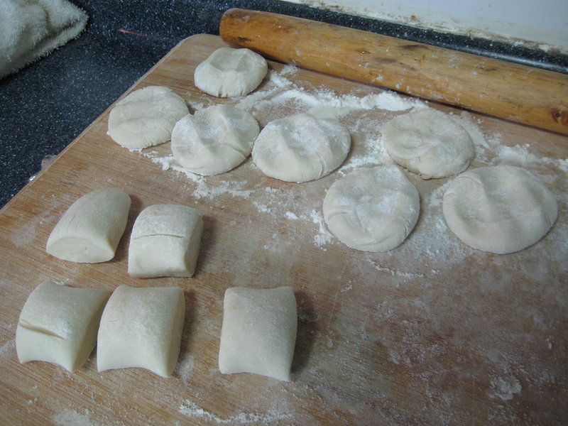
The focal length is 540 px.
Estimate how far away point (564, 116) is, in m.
0.31
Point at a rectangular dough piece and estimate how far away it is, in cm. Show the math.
Position in the image: (59, 324)
Edge pixels: (18, 358), (105, 290)
Size in pixels = √((105 − 18)² + (358 − 290)²) = 110 px
Physical size ≈ 5.5 cm
Distance from the camera = focal length × physical size / size in pixels = 540 × 5.5 / 110 = 27.0 cm
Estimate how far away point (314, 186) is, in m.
0.32
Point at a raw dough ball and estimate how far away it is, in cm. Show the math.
Position in the image: (499, 208)
Edge pixels: (442, 204), (557, 214)
Size in pixels = √((557 − 442)² + (214 − 204)²) = 115 px
Physical size ≈ 6.2 cm
Distance from the camera = focal length × physical size / size in pixels = 540 × 6.2 / 115 = 29.1 cm
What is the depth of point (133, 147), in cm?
34.7
